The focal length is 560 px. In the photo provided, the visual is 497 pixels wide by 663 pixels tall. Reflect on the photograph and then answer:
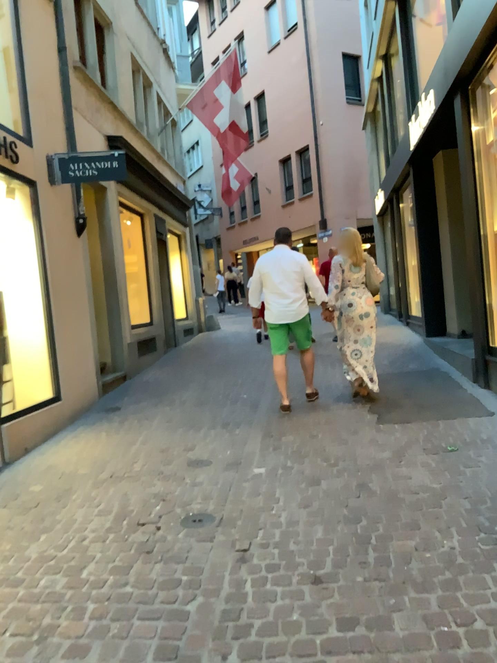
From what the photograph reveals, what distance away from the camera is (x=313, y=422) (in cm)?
482

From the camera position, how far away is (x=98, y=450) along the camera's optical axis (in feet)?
14.7

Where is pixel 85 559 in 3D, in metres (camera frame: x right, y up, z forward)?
(-0.80, -1.17, 2.76)

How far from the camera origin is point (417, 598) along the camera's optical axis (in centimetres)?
219

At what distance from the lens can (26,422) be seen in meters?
4.73

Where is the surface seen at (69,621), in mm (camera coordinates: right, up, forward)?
(-727, -1217, 2275)

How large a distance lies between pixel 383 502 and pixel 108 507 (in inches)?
63.7

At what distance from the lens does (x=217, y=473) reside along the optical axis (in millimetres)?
3807

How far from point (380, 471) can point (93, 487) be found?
1.89 meters

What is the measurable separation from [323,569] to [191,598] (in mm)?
592

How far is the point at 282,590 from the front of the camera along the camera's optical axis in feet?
7.74

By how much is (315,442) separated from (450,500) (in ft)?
4.52

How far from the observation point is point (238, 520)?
10.1 ft

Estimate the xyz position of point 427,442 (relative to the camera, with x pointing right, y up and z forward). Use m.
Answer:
(1.27, -0.84, 3.94)

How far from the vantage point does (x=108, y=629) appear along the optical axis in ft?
7.26

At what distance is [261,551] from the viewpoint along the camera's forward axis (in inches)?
107
